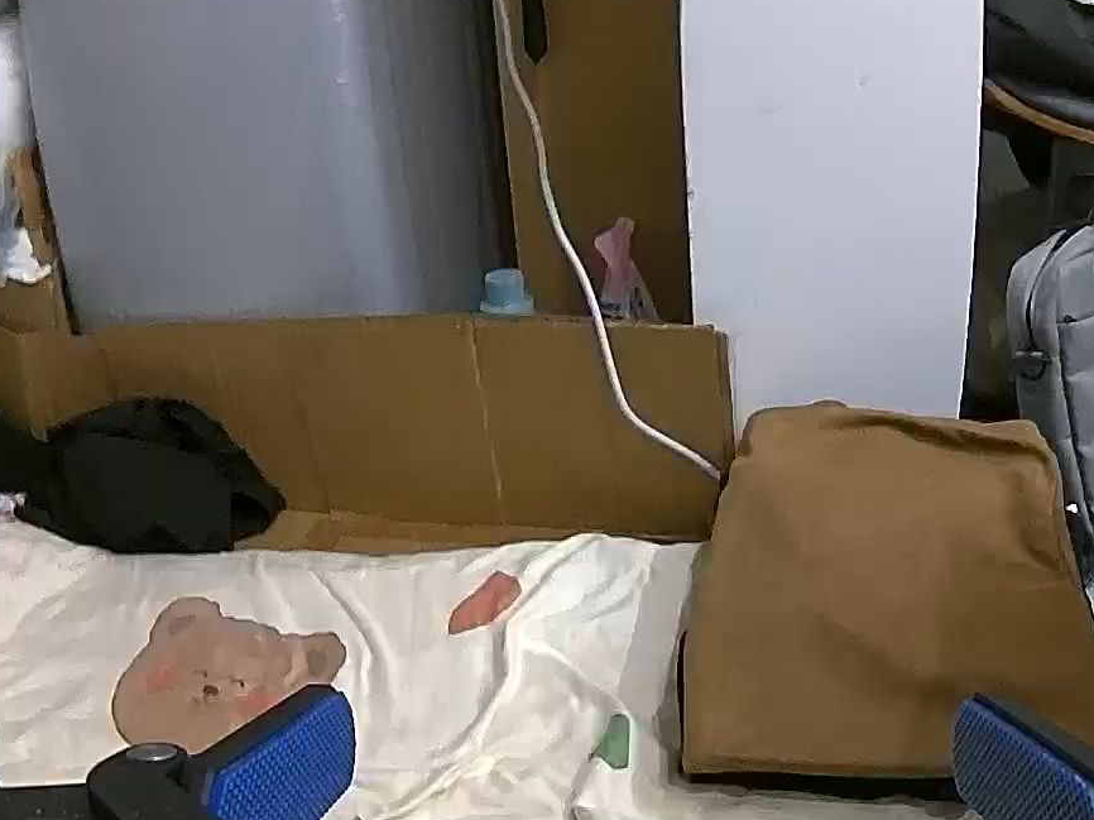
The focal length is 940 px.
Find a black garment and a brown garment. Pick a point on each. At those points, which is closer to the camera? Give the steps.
Black garment: pixel (149, 473), depth ≈ 88.5 cm
Brown garment: pixel (886, 570), depth ≈ 63.4 cm
Comparison: 63.4 < 88.5
Closer: brown garment
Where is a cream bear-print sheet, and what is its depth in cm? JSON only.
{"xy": [521, 810], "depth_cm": 60.8}
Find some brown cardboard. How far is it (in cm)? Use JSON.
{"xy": [402, 434], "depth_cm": 91.8}
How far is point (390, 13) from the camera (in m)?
0.842
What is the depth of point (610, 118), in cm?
100.1
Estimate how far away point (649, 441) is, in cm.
86.2
